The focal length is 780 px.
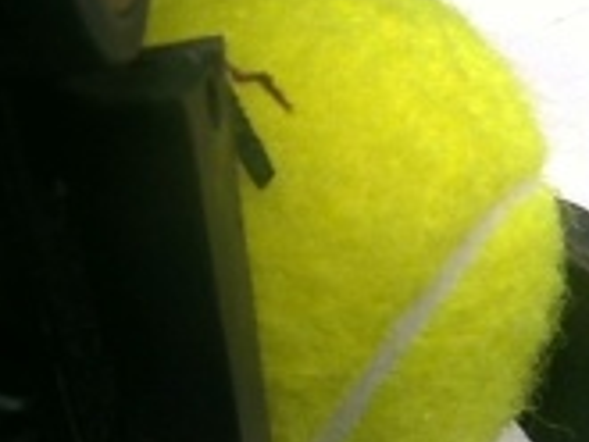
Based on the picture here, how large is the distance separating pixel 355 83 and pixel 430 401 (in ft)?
0.08

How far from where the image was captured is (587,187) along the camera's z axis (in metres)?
0.24

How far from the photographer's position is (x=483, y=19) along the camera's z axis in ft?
1.02

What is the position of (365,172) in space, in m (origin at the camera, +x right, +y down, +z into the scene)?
(0.005, -0.003, 0.054)

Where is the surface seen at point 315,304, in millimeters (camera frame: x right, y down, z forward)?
(1, 6, 54)

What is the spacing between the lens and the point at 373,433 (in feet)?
0.20

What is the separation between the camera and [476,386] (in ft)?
0.21

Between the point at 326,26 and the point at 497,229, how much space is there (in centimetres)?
2.0

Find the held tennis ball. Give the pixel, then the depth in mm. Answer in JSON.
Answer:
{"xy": [401, 233], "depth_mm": 55}

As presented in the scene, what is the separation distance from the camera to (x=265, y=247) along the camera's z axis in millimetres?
53

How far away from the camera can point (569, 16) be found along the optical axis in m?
0.32

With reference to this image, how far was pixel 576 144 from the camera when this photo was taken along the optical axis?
25.4 centimetres

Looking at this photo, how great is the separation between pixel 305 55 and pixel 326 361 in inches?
0.87

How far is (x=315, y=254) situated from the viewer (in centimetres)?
5.4
